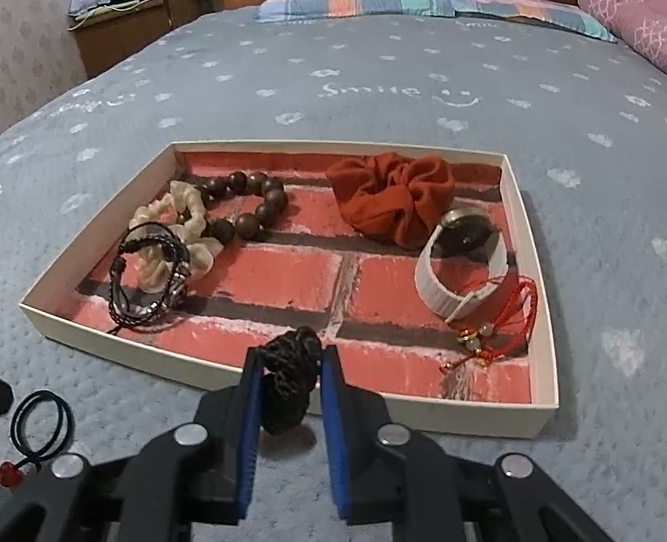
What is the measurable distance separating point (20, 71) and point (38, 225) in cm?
156.1

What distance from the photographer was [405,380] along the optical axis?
0.213m

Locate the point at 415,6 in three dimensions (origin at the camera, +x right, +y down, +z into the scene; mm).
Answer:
(292, -853, 1116)

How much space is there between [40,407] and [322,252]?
0.225 meters

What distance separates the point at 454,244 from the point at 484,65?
58.9cm

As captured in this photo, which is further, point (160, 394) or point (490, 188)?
point (490, 188)

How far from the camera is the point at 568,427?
18.2 centimetres

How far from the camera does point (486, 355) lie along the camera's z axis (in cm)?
21.6

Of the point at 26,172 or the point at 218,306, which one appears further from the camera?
the point at 26,172

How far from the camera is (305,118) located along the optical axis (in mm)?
487

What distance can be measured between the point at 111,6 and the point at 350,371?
1.938m

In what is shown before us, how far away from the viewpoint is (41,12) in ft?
3.987

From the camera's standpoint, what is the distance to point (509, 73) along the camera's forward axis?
0.634 meters

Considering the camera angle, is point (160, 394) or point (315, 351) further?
point (160, 394)

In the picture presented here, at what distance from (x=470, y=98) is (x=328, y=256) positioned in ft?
1.287

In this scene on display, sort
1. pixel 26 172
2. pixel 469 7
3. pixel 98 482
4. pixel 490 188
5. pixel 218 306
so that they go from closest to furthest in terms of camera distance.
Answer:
pixel 98 482 → pixel 218 306 → pixel 490 188 → pixel 26 172 → pixel 469 7

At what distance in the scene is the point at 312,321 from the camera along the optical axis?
0.247 metres

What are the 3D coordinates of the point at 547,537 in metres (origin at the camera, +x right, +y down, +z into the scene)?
(0.036, 0.043, 0.049)

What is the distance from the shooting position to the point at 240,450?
0.241ft

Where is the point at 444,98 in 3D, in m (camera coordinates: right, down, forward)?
(0.162, -0.240, 0.526)

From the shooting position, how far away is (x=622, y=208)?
31.7cm

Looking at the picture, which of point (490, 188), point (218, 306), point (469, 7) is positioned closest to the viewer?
point (218, 306)

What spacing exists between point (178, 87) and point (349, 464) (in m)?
0.762
